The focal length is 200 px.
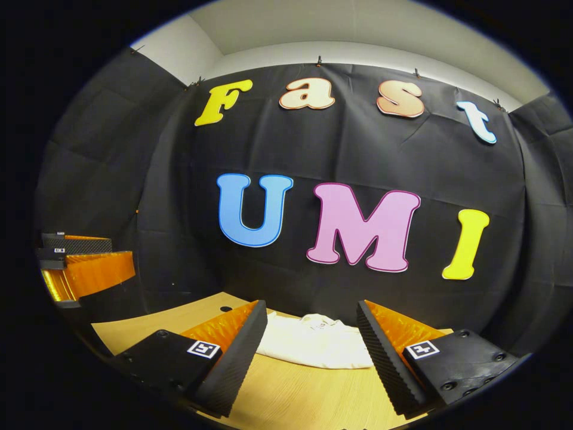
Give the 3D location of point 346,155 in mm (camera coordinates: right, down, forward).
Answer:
(206, -240, 622)

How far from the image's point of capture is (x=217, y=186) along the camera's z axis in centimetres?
77.6

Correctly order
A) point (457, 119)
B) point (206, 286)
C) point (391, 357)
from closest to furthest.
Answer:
point (391, 357) → point (457, 119) → point (206, 286)

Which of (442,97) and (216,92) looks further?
(216,92)

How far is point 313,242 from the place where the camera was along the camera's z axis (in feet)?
2.134

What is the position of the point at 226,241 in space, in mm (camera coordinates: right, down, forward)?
(-257, 125, 778)

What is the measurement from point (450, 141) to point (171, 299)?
1.501 meters

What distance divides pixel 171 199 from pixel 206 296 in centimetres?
55.6

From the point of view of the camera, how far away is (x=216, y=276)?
0.839 meters

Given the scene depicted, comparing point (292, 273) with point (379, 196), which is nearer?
point (379, 196)

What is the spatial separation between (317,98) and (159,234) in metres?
0.978

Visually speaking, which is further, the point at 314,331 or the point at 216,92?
the point at 216,92

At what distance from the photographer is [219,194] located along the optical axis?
773 millimetres

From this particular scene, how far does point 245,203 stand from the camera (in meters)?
0.743

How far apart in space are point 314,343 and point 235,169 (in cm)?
79.3

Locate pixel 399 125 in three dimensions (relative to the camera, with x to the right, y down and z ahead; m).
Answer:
(0.417, -0.400, 0.564)

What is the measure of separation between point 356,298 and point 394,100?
3.070 ft

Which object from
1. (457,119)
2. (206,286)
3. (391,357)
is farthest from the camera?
(206,286)

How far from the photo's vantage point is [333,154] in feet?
2.101

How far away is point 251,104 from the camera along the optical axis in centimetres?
76.4

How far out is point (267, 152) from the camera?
72.6cm

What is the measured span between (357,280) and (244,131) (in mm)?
822

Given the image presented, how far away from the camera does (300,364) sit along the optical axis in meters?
0.377
